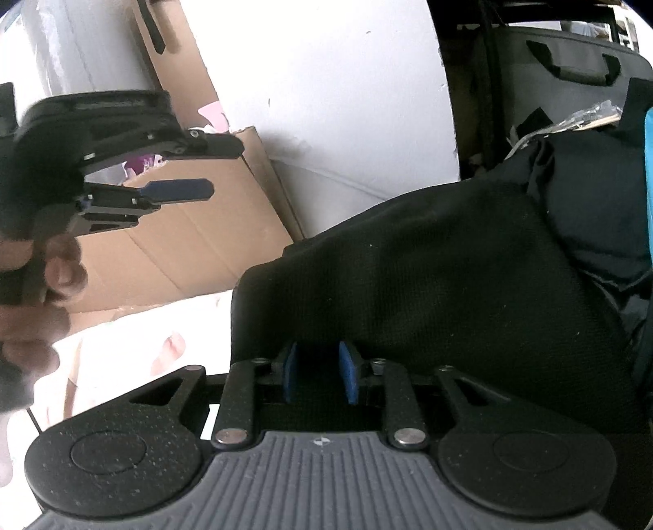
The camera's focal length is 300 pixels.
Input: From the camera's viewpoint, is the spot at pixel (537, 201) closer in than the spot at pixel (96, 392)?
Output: yes
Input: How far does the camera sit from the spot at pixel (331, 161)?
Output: approximately 30.2 cm
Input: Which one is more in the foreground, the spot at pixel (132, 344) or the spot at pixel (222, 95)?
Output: the spot at pixel (222, 95)
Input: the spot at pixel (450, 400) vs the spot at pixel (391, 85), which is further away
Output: the spot at pixel (391, 85)
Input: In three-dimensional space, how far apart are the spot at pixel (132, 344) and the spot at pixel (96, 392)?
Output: approximately 9.6 cm
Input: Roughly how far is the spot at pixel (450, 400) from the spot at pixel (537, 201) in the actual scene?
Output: approximately 28.5 cm
